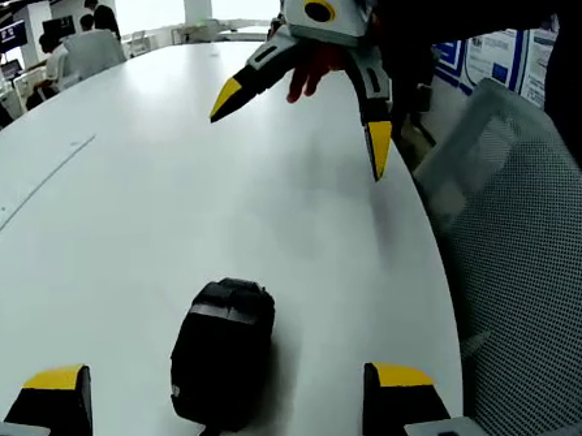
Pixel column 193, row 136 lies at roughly 43.5 centimeters from the camera.
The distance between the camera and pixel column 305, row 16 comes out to 19.9 centimeters.
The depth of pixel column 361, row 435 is 14.9 centimeters.
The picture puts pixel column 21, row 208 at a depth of 26.7 centimeters.
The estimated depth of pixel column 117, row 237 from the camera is 25.4 centimeters.
